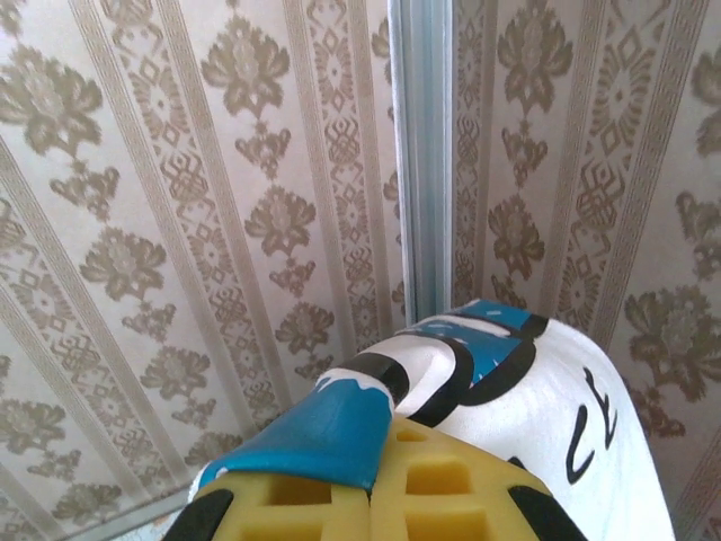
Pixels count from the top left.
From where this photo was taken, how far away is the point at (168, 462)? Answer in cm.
Roughly 50.5 centimetres.

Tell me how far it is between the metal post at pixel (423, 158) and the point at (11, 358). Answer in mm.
Looks like 407 millimetres.

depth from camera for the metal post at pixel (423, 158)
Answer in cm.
41.4 centimetres.

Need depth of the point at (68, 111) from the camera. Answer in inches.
Looks like 12.2 inches.

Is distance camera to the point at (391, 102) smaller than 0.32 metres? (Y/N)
N

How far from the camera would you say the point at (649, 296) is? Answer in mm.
It's 253 millimetres away.

